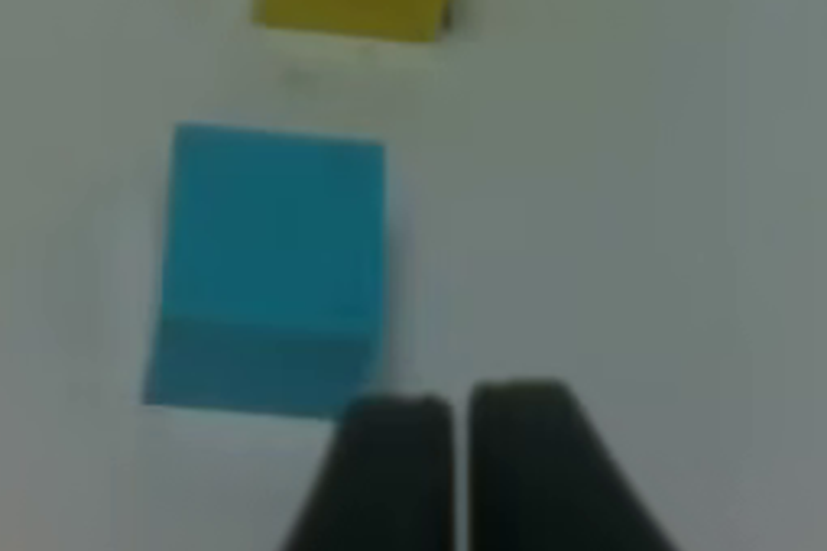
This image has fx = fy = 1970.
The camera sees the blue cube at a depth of 35 centimetres.
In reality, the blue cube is 4 centimetres wide.
